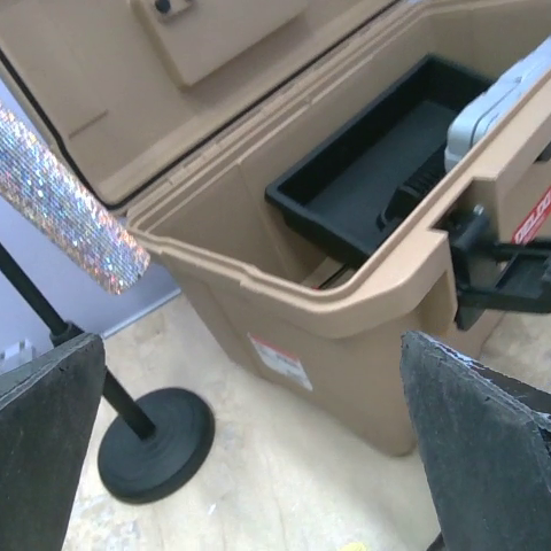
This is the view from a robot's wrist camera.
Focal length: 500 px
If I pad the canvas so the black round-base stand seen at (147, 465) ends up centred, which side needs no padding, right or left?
Right.
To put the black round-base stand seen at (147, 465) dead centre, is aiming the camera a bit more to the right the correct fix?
No.
